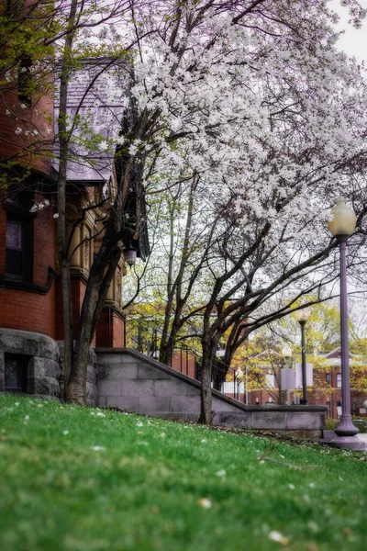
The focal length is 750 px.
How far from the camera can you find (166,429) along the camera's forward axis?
10969 millimetres

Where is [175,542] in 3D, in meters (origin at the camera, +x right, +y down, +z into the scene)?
(-0.04, 1.45, 4.07)

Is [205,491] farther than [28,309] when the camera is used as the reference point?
No

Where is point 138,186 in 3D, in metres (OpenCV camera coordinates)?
(-0.97, -1.89, 16.05)

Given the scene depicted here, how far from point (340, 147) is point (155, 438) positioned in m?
10.8

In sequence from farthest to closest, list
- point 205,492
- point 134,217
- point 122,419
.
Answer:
1. point 134,217
2. point 122,419
3. point 205,492

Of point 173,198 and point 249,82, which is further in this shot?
point 173,198

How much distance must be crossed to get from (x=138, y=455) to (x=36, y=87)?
29.5 ft

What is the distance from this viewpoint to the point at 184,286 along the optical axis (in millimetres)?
32531

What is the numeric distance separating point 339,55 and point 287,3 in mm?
1489

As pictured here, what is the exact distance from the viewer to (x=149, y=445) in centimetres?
749

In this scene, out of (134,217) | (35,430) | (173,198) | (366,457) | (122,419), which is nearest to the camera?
(35,430)

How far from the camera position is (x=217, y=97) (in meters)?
14.6

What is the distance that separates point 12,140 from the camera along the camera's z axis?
17.1m

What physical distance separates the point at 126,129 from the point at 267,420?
30.4ft

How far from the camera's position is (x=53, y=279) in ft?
63.5

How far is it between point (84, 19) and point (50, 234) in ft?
21.2

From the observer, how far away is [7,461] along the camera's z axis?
220 inches

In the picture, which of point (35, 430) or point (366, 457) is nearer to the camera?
point (35, 430)

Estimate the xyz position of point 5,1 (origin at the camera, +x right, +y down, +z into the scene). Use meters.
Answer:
(-3.36, -5.16, 14.16)

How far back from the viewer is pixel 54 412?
9.99m

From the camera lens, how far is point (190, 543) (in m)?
4.12

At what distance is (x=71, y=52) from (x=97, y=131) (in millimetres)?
4888
